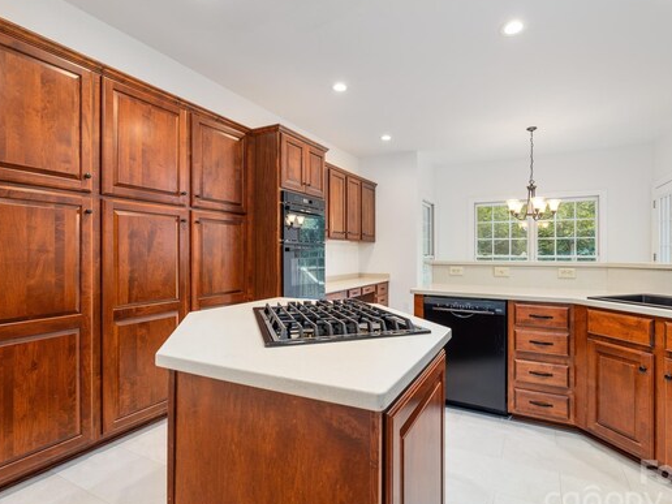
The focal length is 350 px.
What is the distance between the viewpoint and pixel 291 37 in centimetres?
240

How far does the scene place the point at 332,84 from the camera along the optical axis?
305 centimetres

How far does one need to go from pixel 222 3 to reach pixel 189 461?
7.62 feet

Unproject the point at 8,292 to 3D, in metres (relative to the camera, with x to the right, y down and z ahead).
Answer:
(-1.53, 0.19, 1.74)

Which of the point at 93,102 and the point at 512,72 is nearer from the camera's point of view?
the point at 93,102

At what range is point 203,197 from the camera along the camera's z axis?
8.68 ft

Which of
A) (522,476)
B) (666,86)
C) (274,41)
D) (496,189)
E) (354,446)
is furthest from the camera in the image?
(496,189)

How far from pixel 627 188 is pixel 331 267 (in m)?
4.22

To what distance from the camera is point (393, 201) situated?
4970 millimetres

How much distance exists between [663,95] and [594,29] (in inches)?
64.5

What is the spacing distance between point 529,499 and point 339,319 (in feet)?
4.52

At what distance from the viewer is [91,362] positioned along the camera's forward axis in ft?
6.65

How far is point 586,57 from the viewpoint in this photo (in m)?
2.52

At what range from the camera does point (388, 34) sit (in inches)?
92.0

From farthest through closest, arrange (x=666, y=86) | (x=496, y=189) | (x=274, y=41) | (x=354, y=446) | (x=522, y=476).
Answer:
(x=496, y=189) → (x=666, y=86) → (x=274, y=41) → (x=522, y=476) → (x=354, y=446)

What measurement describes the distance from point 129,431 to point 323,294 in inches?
69.0

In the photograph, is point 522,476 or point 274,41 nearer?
point 522,476

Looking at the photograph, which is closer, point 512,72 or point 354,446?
point 354,446

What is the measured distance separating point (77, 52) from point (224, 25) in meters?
0.84

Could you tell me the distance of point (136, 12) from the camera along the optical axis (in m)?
2.21

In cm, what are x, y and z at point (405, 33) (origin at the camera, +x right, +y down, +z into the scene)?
(47, -145, 232)

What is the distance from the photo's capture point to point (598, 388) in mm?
2019

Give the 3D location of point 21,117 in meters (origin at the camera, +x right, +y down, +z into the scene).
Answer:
(-1.49, -0.64, 1.79)
